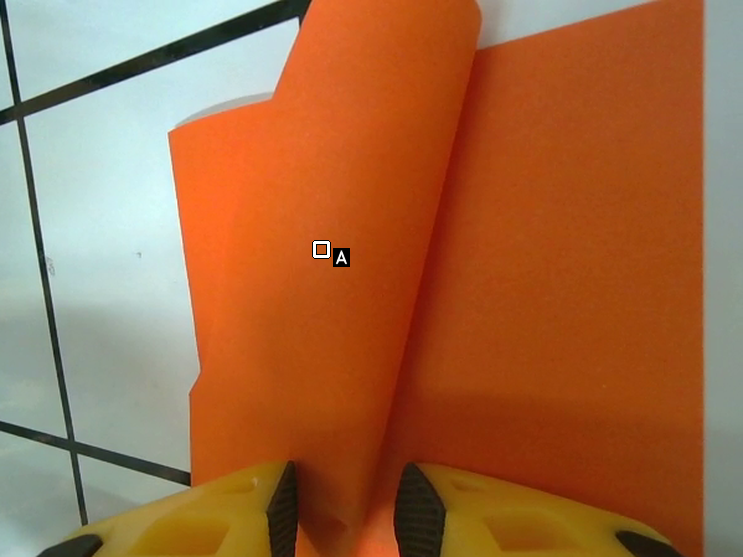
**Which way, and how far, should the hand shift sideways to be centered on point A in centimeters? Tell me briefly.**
Probably 0.6 cm left.

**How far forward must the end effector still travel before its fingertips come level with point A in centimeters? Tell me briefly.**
Close to 0.7 cm.

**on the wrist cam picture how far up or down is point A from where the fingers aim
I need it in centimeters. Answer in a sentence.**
You need 4.5 cm up.

